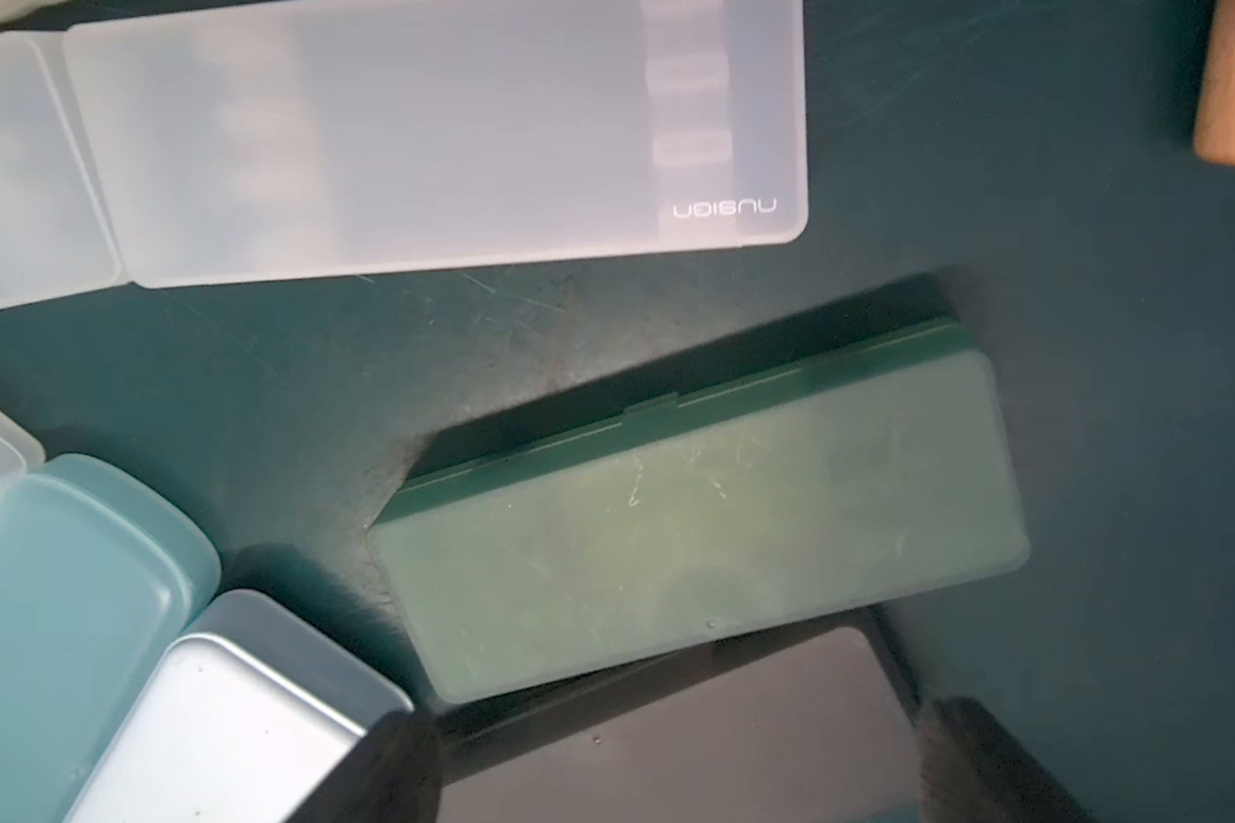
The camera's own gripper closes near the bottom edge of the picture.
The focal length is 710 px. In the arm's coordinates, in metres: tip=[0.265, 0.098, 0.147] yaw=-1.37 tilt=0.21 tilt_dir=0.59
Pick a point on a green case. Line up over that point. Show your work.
Green case: at (816, 488)
Spot straight below the gripper: (712, 443)
Offset right in the image ~ 0.030 m
Offset up in the image ~ -0.012 m
Image right, in the arm's axes = (cos(yaw), sin(yaw)) = (cos(-1.37), sin(-1.37)) = (0.199, -0.980)
Image up, in the arm's axes = (-sin(yaw), cos(yaw)) = (0.980, 0.199)
Move = offset right * image right + offset up * image up = 0.030 * (0.199, -0.980) + (-0.012) * (0.980, 0.199) = (-0.006, -0.032) m
Target = tip + move = (0.265, 0.098) + (-0.006, -0.032) = (0.259, 0.066) m
Length of the move = sqrt((-0.006)**2 + (-0.032)**2) = 0.033 m
Lined up before the move (within 0.02 m)? 0.033 >= 0.02, so no
